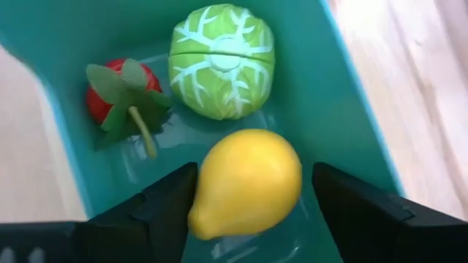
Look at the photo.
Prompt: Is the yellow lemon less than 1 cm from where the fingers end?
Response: no

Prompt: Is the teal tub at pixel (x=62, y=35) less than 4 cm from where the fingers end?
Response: no

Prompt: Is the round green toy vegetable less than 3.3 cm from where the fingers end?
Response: no

